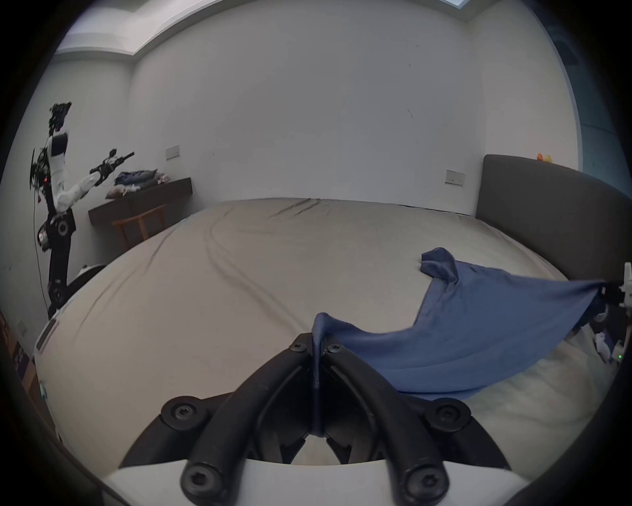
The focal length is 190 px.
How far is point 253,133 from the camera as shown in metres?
1.04

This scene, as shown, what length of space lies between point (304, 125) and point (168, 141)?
116.9 centimetres

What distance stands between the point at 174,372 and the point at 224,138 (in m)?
1.39

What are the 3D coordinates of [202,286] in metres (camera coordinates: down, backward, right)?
(0.077, -0.387, -0.269)

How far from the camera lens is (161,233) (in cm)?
71.7

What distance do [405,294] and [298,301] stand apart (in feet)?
0.74

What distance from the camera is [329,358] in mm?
77

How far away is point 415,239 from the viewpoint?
25.28 inches

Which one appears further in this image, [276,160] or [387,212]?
[276,160]

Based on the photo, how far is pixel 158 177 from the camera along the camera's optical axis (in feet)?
3.44

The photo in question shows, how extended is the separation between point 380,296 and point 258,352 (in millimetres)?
256

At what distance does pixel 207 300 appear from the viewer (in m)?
0.34

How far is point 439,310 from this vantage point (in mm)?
311

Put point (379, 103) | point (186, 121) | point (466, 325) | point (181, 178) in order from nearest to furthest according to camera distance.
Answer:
point (466, 325)
point (379, 103)
point (186, 121)
point (181, 178)

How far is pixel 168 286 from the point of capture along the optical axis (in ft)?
1.23

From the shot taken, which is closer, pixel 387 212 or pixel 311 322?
pixel 311 322

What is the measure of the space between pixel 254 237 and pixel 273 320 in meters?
0.40

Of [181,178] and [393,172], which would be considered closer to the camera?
[393,172]

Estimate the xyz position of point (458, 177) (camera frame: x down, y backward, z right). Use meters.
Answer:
(-0.547, -1.023, 1.020)

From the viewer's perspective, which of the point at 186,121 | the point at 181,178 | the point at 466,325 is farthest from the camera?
the point at 181,178

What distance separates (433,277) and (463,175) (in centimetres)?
115.2

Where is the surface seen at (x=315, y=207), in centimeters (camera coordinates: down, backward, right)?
(-25.6, -101.7, -0.7)

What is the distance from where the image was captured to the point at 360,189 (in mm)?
1164
